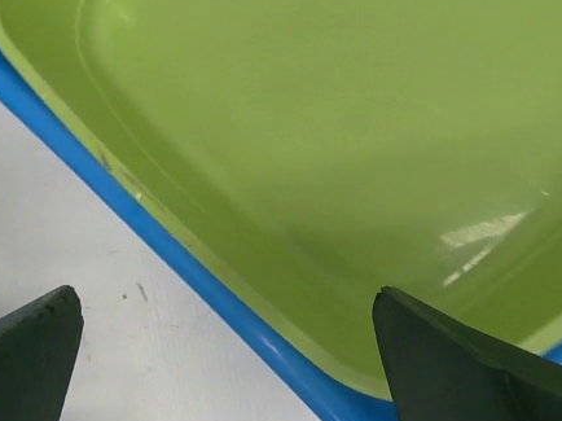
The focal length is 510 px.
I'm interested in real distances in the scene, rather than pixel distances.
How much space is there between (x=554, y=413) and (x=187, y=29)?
1.047 feet

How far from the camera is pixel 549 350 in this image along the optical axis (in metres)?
0.217

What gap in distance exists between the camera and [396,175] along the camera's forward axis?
0.308 m

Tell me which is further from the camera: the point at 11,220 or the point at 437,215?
the point at 11,220

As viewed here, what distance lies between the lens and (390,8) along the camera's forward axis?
31.2 centimetres

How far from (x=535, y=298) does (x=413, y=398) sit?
0.476 feet

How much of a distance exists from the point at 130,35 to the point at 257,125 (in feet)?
0.345

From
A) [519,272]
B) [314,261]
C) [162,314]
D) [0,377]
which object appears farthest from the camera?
[162,314]

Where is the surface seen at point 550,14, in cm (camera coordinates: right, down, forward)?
(14.7, -10.7, 29.5)

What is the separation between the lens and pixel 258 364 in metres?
0.365

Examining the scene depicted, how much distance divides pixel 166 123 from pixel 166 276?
122mm

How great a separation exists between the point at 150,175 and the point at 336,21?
14.9cm

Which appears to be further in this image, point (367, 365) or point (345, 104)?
point (345, 104)

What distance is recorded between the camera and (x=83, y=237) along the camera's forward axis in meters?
0.398

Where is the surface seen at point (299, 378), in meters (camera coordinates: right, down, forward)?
(0.009, 0.079, 0.233)

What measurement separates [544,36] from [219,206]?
0.672 feet

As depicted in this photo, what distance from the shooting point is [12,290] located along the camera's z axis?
40.8 cm

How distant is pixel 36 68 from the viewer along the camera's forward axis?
27.0cm

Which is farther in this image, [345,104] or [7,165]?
[7,165]

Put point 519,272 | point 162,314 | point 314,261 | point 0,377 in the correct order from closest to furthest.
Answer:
point 0,377, point 519,272, point 314,261, point 162,314

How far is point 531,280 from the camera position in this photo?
256 mm

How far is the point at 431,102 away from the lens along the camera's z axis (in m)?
0.306

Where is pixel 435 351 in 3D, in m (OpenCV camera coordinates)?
(0.033, 0.030, 0.109)
